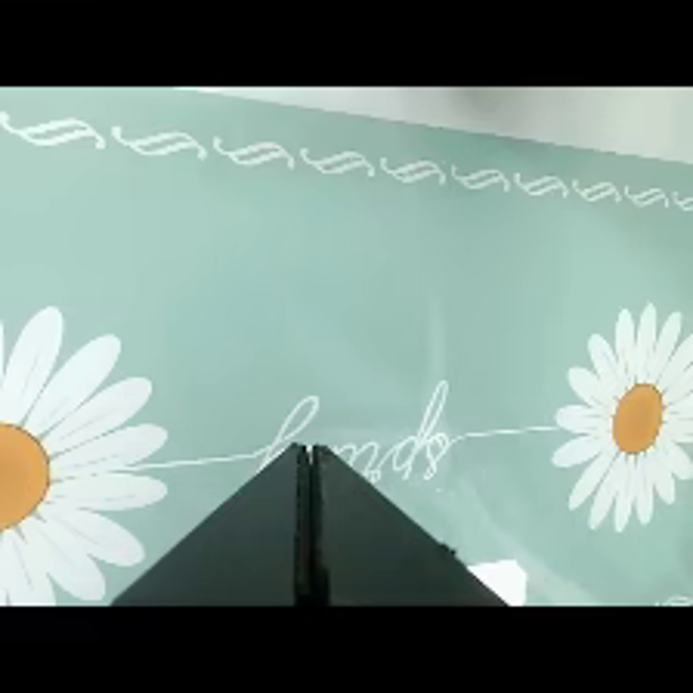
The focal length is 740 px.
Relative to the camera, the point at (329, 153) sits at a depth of 28.6 cm.
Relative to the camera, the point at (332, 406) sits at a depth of 30.3 cm.
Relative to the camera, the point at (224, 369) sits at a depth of 27.9 cm.
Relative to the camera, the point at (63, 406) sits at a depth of 25.5 cm.
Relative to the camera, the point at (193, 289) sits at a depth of 26.9 cm.
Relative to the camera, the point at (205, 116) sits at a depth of 26.2 cm.
